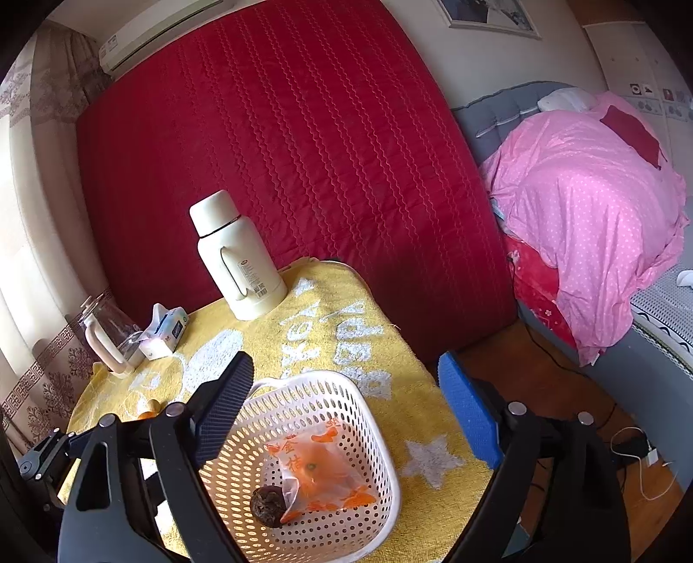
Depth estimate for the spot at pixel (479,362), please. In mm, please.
1008 millimetres.
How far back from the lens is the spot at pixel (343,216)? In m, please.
It's roughly 0.961 metres from the lens.
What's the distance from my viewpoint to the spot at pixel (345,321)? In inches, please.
It's 15.6 inches away.
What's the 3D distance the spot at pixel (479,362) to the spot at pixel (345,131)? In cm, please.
Close to 109.0 centimetres.
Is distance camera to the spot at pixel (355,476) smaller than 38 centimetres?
yes
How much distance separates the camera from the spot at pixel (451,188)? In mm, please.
952 millimetres from the camera.
